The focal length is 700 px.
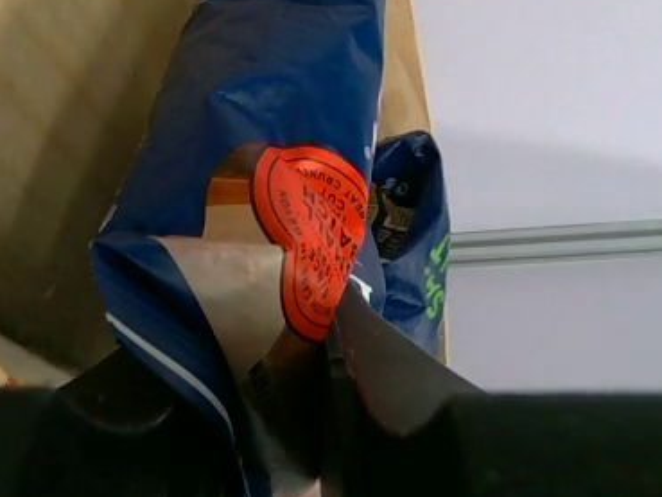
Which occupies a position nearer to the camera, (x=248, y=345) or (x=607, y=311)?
(x=248, y=345)

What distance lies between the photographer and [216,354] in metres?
0.09

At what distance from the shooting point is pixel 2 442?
0.111ft

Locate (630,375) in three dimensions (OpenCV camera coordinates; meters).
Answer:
(0.297, 0.125, 0.726)

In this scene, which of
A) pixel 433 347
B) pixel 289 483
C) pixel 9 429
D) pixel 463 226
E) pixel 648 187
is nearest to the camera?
pixel 9 429

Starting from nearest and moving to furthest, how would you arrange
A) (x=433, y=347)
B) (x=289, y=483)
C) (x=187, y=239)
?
(x=187, y=239), (x=289, y=483), (x=433, y=347)

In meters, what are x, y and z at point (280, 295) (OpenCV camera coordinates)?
(-0.007, 0.006, 0.091)

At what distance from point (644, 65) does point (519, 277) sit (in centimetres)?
31.1

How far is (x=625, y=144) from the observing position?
2.124ft

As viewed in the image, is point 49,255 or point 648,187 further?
point 648,187

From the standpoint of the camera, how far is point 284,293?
91 mm

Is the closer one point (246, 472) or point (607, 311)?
point (246, 472)

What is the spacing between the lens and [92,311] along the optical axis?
0.13m

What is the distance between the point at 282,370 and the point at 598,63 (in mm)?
525

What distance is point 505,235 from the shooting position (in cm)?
80.9

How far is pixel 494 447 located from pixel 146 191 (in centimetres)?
6.5

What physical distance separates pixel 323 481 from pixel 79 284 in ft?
0.18

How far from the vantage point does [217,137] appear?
9.1cm

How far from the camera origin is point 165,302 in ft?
0.28

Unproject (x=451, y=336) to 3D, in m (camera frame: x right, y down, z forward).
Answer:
(0.130, 0.095, 0.786)

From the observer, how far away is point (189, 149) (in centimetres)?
9.1

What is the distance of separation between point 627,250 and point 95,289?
75.0cm

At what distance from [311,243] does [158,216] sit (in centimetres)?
2.0
